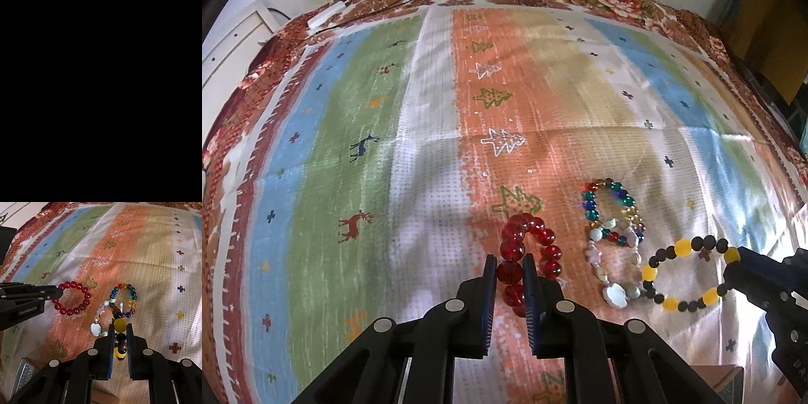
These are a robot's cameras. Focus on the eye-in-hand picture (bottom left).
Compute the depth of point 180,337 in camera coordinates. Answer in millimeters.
Roughly 168 mm.
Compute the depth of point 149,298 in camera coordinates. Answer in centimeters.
Roughly 21.6 cm.
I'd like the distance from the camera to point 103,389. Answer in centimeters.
Roughly 16.1 cm.
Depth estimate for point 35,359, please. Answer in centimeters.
Roughly 21.0 cm.
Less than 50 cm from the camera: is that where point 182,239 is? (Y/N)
Y.
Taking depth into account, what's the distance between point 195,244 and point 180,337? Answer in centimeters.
Roughly 27.7 cm.
